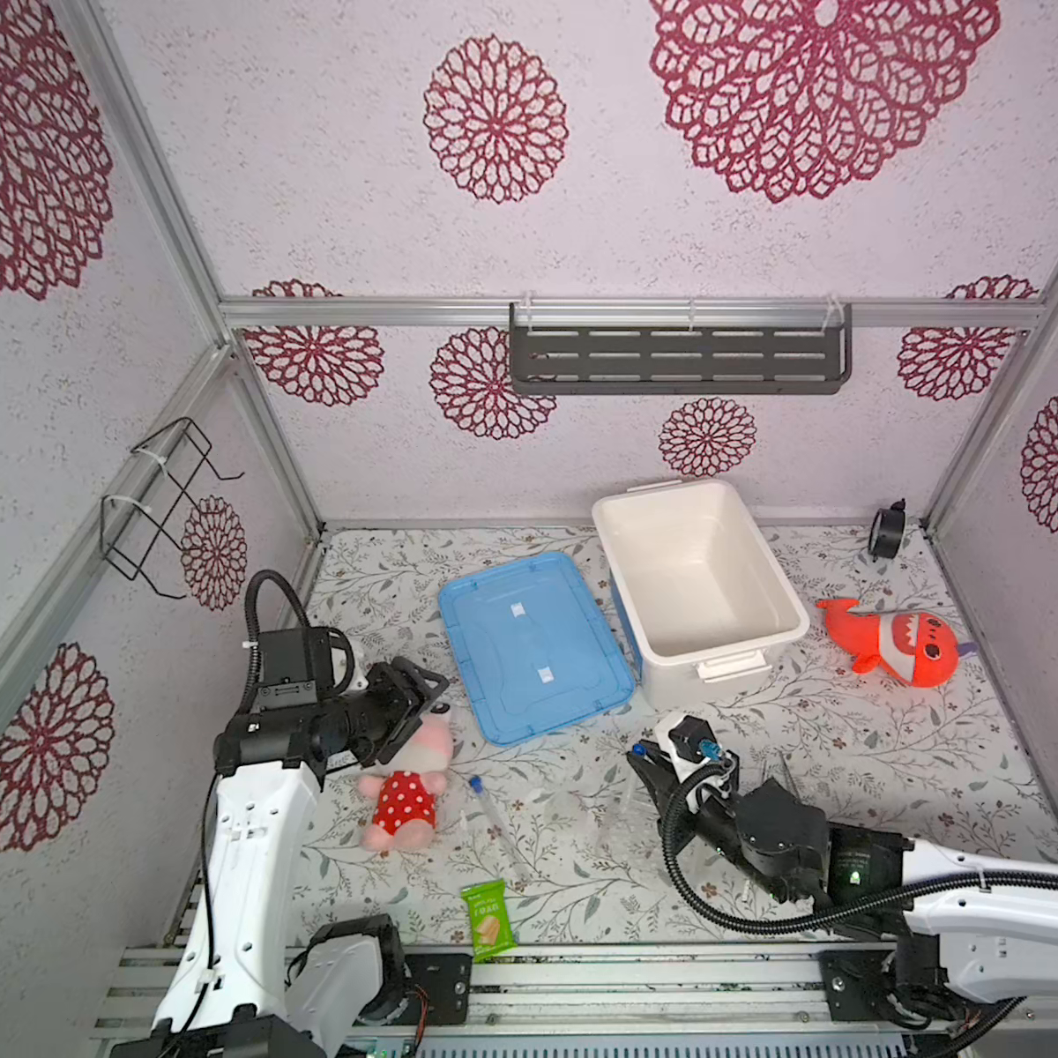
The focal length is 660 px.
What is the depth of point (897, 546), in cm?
112.8
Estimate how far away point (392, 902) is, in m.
0.821
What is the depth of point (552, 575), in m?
1.161
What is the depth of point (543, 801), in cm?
90.3
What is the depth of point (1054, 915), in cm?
47.5
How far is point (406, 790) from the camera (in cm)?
84.0
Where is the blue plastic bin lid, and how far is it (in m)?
(532, 654), 1.066 m
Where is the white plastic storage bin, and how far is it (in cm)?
(702, 592), 115.1 cm
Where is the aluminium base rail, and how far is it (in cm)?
(756, 993), 76.9 cm
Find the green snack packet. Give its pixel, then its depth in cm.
(492, 933), 78.5 cm
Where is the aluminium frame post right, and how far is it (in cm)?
(995, 440), 110.5 cm
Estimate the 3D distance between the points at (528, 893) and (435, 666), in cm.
37.9
